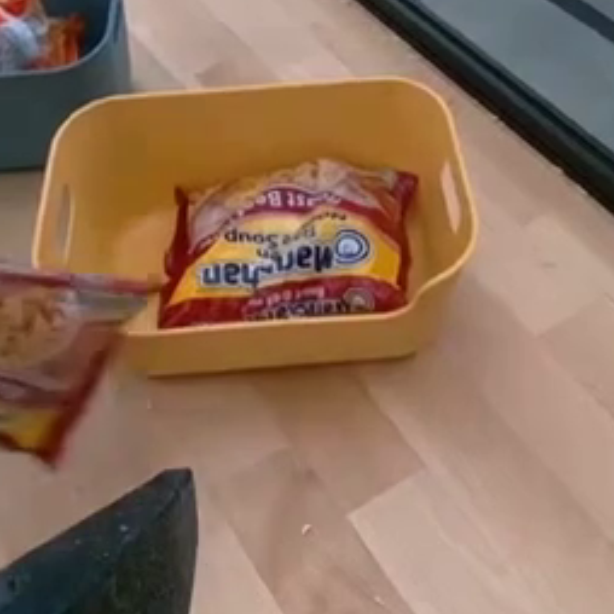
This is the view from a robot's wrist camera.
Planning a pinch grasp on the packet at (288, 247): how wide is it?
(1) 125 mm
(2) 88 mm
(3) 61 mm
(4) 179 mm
1
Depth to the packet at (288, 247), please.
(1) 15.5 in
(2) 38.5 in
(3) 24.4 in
1
